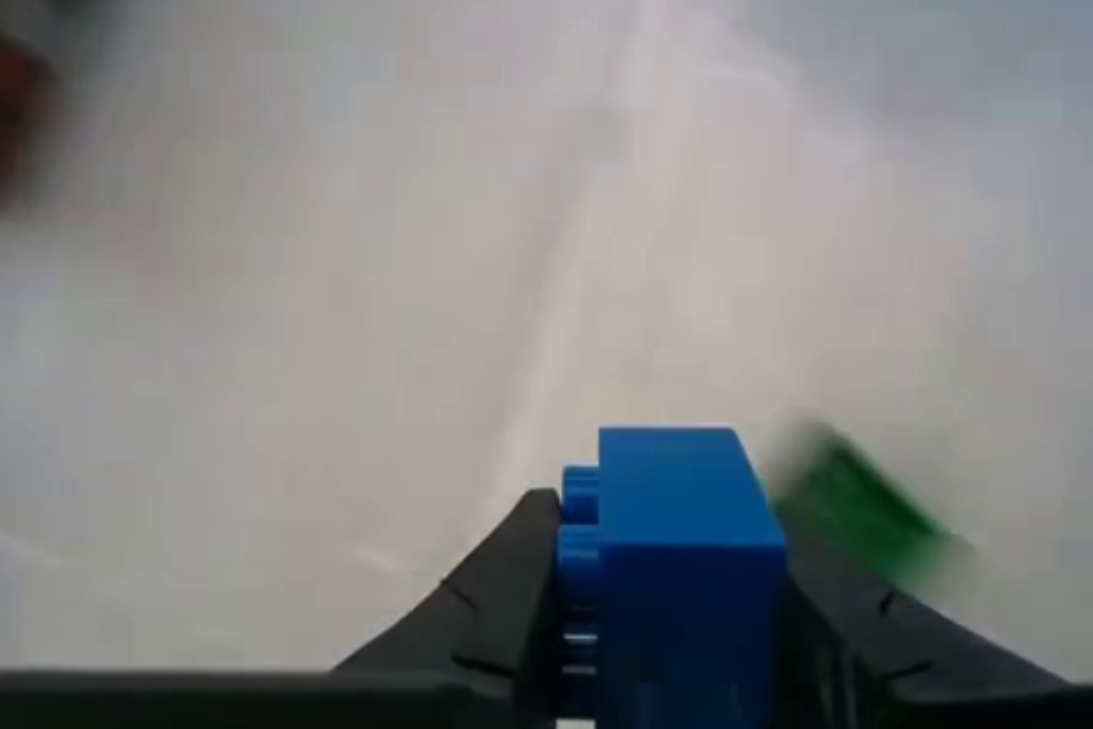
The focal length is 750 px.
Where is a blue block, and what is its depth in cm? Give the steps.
Pixel: (674, 595)
Edge pixels: (567, 604), (778, 604)
Apparent size = 778 − 567 = 211 px
True size ≈ 2.2 cm
Depth = focal length × true size ÷ apparent size = 750 × 2.2 ÷ 211 = 7.8 cm
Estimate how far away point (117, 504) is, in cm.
29.9
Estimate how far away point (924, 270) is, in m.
0.24
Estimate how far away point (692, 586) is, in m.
0.08
